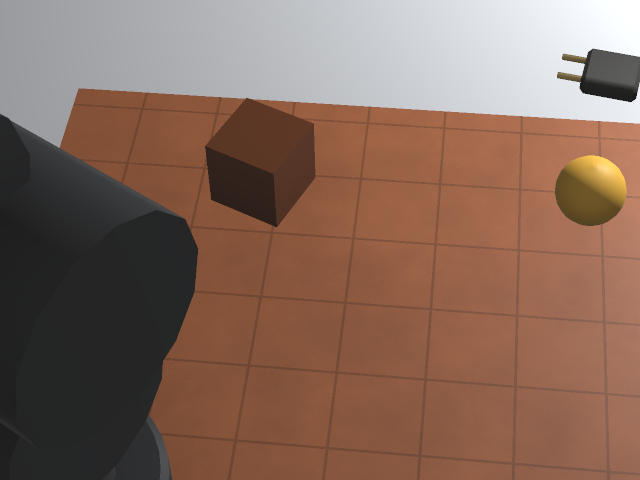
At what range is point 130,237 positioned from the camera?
49.8 centimetres

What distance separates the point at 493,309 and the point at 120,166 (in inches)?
10.22

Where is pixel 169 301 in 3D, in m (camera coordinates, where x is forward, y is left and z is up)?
(0.544, 0.058, -0.024)

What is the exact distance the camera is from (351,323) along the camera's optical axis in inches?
32.28

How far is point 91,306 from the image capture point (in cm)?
49.8

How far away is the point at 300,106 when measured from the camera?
0.94 metres

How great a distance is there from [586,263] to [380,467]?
0.19 m

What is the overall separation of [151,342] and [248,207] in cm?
33.0

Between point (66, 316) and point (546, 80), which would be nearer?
point (66, 316)

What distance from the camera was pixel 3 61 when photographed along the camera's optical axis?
97.7 centimetres

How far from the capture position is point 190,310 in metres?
0.83

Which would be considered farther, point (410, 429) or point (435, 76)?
point (435, 76)

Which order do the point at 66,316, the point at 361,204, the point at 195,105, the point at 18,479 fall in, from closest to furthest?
the point at 66,316 → the point at 18,479 → the point at 361,204 → the point at 195,105

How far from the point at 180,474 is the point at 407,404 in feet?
0.43

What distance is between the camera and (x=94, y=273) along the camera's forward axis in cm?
48.9

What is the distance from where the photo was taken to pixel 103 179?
1.694 feet

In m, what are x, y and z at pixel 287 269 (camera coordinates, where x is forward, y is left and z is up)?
(0.847, 0.020, -0.018)

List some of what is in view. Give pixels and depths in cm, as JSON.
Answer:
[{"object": "charger", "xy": [606, 74], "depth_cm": 93.6}]
